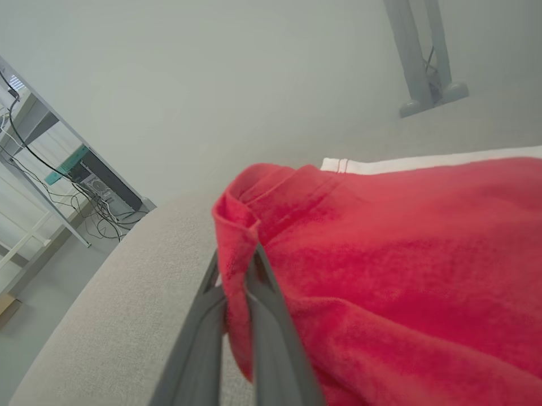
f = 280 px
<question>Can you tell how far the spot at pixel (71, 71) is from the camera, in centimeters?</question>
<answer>Its depth is about 75.5 cm.</answer>
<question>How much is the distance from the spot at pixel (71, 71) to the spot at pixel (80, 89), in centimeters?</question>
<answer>Looks like 5.4 cm.</answer>
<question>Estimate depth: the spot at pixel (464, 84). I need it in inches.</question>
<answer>Roughly 22.0 in from the viewpoint.</answer>
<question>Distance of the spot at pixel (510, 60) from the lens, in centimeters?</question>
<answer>Maybe 51.7 cm.</answer>
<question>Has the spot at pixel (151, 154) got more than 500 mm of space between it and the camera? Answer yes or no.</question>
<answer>Yes.</answer>
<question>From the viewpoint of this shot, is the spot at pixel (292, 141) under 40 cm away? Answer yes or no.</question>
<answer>No.</answer>
